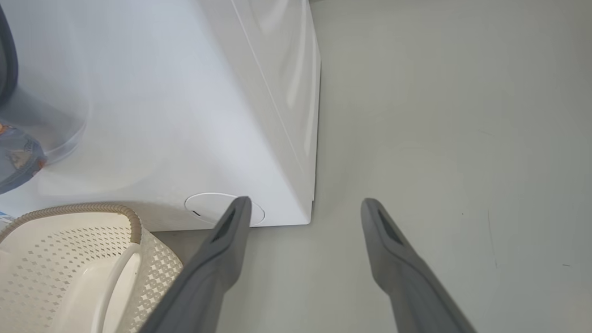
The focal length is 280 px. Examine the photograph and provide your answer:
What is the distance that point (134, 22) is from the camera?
161 mm

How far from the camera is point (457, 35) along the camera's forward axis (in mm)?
558

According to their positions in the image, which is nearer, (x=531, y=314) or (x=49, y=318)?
(x=531, y=314)

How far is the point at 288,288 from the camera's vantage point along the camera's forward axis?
0.377m

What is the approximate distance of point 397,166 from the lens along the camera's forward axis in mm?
433

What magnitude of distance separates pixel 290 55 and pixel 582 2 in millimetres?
642

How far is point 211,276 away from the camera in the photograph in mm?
70

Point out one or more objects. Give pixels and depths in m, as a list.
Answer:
- washing machine (161,98): 0.210 m
- basket (65,211): 0.386 m

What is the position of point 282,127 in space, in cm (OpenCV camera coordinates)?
(-1.4, -4.1, 29.1)

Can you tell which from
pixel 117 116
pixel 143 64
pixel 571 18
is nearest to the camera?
pixel 143 64

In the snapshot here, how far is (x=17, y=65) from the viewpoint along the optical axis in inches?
8.47

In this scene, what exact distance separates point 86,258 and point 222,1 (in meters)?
0.522

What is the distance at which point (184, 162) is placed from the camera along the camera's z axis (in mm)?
283

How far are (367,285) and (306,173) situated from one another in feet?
0.537

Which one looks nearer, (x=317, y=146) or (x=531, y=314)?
(x=531, y=314)

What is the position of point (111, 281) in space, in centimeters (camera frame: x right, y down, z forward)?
(-19.0, 11.8, 28.2)

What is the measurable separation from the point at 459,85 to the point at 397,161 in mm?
196

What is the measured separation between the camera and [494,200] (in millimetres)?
364
